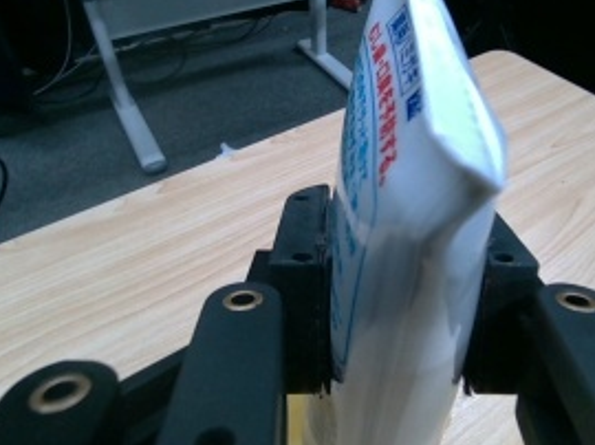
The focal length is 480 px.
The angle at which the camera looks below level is 48 deg.
